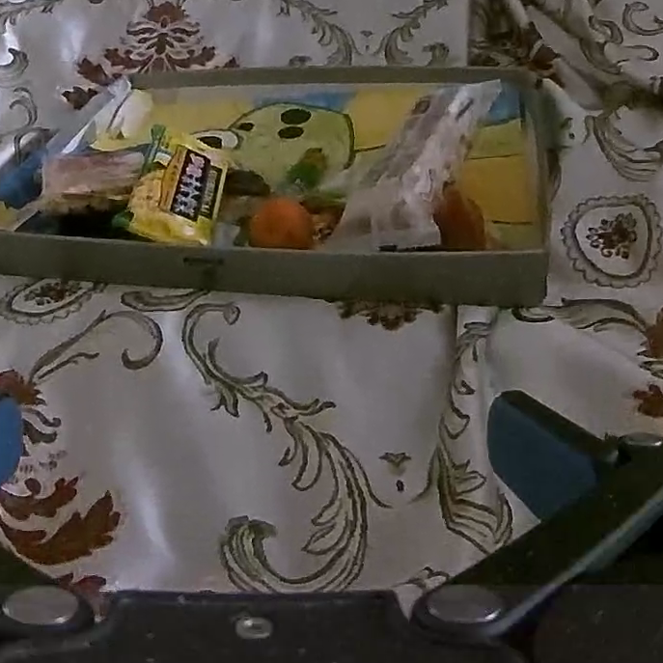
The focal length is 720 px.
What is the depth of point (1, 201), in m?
0.483
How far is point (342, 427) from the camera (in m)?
0.320
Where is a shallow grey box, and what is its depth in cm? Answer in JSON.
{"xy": [495, 279], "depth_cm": 36.0}
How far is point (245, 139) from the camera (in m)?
0.576
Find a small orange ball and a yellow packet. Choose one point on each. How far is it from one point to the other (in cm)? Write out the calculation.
Small orange ball: at (281, 226), depth ≈ 39.9 cm
Yellow packet: at (174, 205), depth ≈ 42.0 cm
Difference across the image ≈ 6.3 cm
Depth difference = 42.0 - 39.9 = 2.1 cm
Straight-line distance = sqrt(difference across the image^2 + depth difference^2) = sqrt(6.3^2 + 2.1^2) = 6.6 cm
